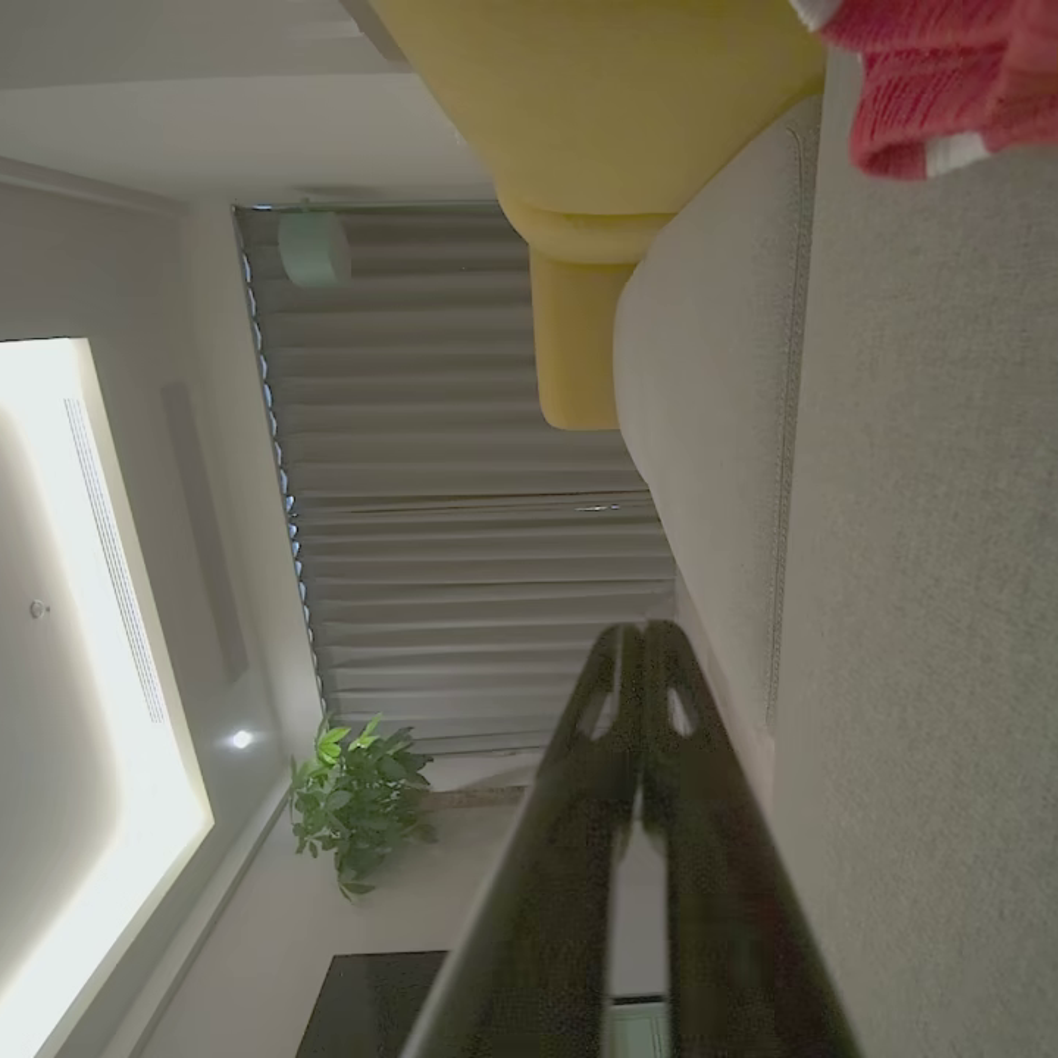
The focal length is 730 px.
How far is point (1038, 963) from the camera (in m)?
0.179
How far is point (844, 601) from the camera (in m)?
0.301
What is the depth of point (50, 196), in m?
2.452
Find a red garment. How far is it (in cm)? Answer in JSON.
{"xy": [1016, 71], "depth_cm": 10.8}
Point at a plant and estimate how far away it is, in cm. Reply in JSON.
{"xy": [362, 788], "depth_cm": 336.2}
